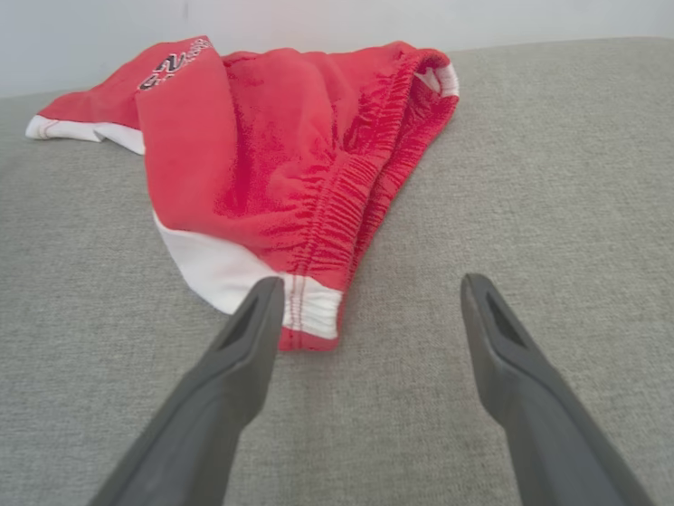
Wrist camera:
- Tell me if the gathered elastic waistband at 342,189 is nearer to the camera than 0.4 meters. Answer yes or no.
- yes
- Looking at this photo, would you say the spot at pixel 86,238 is nearer to the camera than the spot at pixel 288,205? Answer yes or no.
- no
- How far from the camera would you say the spot at pixel 423,130 is?
- 0.244 meters
- Give me the range from the camera to the spot at pixel 355,351.
- 0.170 meters
- What's the camera's distance to the spot at pixel 106,107?
- 0.292 meters
- Where along the depth axis is the spot at pixel 26,197, counting from the camera?
- 0.258 meters
- Work out how far the spot at pixel 46,255 is from the camera's viewpoint.
- 0.224 meters
